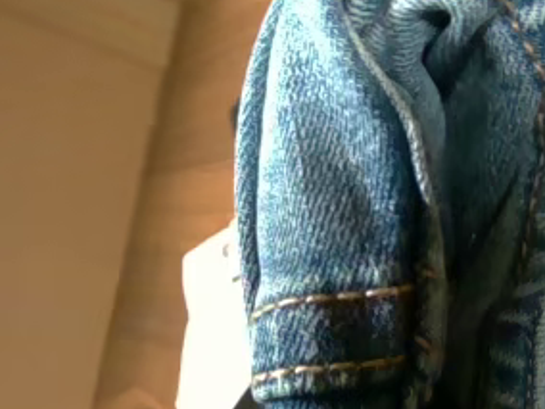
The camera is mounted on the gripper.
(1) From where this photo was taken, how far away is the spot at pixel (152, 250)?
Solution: 0.854 meters
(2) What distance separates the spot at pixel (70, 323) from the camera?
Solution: 0.892 meters
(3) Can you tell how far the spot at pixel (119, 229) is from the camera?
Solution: 0.929 meters
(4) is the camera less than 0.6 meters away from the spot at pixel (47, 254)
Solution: no
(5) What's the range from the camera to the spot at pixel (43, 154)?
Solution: 0.873 meters
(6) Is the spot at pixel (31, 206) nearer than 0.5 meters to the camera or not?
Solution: no
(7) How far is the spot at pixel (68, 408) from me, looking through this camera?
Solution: 0.892 meters
